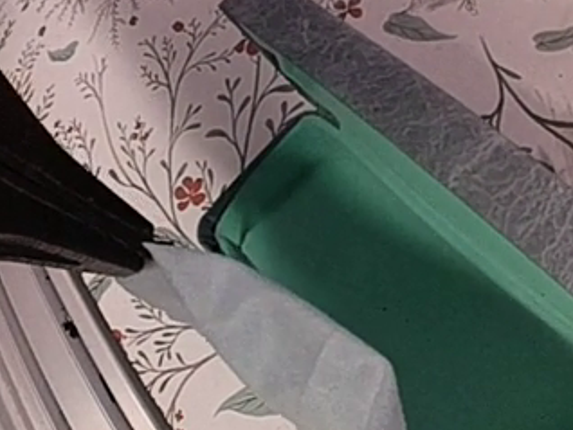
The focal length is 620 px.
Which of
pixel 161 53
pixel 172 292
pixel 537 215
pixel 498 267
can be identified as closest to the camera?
pixel 537 215

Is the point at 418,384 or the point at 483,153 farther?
the point at 418,384

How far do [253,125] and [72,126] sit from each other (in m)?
0.115

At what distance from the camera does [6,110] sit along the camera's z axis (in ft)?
0.381

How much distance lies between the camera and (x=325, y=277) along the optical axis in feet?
0.714

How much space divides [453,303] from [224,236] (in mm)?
91

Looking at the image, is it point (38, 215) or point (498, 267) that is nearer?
point (38, 215)

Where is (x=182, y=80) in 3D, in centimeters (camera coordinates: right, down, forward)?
(-5.0, -6.4, 28.8)

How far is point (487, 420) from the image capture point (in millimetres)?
176

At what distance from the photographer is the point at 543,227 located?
11.1cm

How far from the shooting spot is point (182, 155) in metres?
0.271

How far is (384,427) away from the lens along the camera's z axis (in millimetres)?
106

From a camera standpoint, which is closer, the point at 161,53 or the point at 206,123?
the point at 206,123

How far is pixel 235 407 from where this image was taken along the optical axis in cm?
22.0

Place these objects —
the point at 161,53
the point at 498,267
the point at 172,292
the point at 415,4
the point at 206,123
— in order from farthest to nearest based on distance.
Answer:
the point at 161,53
the point at 206,123
the point at 415,4
the point at 498,267
the point at 172,292

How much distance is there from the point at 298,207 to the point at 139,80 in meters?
0.125

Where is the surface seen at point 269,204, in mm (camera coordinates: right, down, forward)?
(-7, -4, 236)

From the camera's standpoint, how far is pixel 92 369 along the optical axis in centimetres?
26.0

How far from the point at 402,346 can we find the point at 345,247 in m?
0.042

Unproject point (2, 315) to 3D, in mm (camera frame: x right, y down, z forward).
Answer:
(-148, 50, 295)

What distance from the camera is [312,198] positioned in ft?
0.755

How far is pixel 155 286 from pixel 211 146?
119 mm

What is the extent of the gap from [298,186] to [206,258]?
0.097m
